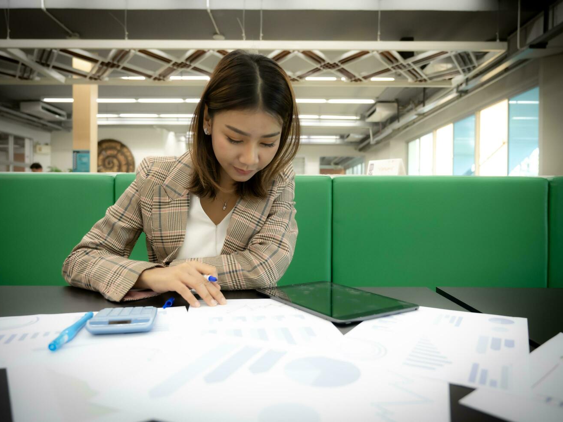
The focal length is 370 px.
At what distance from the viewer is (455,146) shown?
24.3ft

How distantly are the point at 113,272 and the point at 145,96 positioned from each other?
9.06 meters

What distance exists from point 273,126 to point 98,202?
104cm

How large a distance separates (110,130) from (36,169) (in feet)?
16.4

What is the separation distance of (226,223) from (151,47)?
9.16 ft

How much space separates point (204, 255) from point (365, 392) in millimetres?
770

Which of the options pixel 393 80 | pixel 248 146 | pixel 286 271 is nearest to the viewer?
pixel 248 146

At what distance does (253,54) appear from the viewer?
949mm

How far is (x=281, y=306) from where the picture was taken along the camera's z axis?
0.67m

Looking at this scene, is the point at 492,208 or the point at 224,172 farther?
the point at 492,208

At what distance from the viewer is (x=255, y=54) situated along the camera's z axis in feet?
3.09

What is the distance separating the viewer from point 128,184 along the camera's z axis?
61.0 inches

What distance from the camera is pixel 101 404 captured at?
32 cm

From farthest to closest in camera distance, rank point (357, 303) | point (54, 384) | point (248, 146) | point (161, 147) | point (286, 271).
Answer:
point (161, 147) > point (286, 271) > point (248, 146) > point (357, 303) > point (54, 384)

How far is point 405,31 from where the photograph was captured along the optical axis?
5.05 m

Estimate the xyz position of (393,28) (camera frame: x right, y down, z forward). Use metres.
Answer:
(1.51, -2.47, 4.99)

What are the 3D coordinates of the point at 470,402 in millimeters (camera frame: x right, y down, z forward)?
(175, 178, 342)

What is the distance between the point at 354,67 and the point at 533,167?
3412 mm

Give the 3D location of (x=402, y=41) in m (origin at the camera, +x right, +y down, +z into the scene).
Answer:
(1.06, -1.48, 3.24)

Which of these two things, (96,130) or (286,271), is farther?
(96,130)

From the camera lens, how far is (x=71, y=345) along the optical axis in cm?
47

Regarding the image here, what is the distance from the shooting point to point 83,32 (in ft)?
17.0

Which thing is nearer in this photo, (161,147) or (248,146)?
(248,146)
